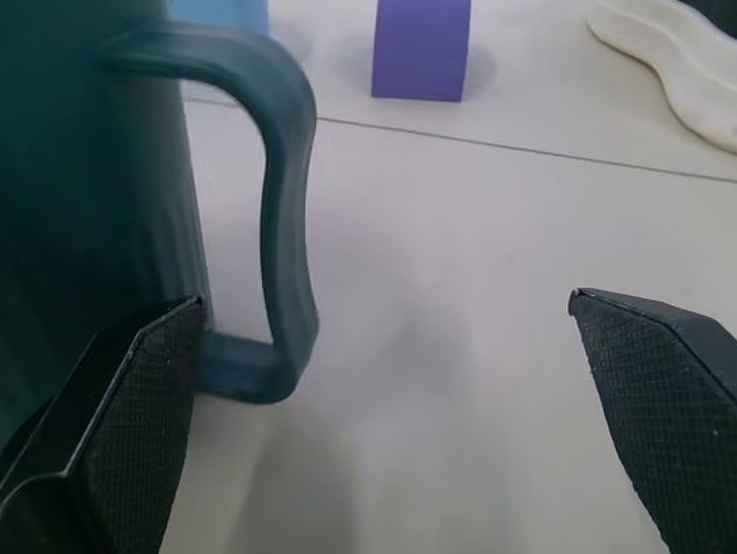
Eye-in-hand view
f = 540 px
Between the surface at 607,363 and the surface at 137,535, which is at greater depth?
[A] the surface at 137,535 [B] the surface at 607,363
[B]

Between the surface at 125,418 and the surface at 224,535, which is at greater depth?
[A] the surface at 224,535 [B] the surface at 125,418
[A]

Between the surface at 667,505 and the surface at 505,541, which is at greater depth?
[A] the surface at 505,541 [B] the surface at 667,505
[A]

